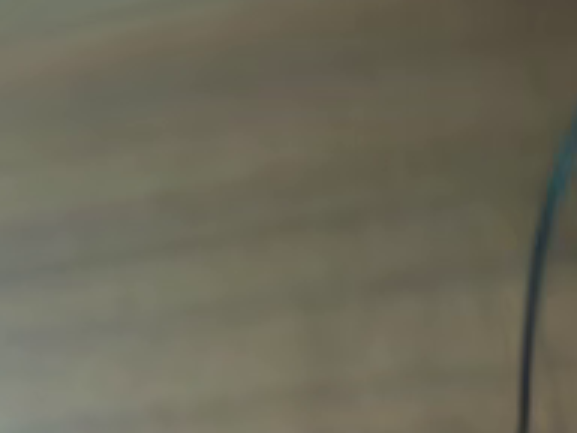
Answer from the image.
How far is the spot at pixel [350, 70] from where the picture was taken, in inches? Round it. Around 24 in.
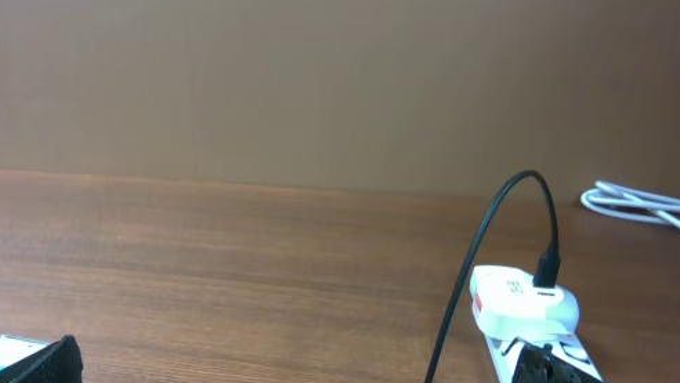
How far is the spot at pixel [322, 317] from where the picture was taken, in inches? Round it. Around 15 in.
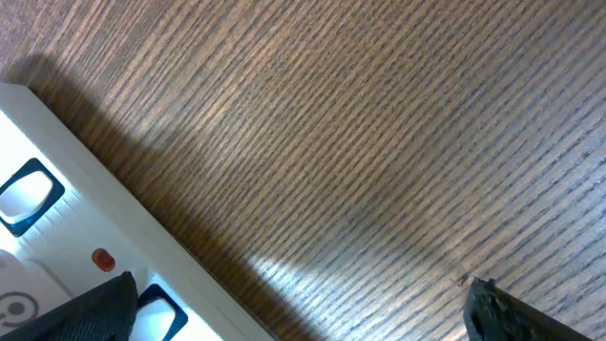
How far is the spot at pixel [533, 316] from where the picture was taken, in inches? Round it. Around 3 in.
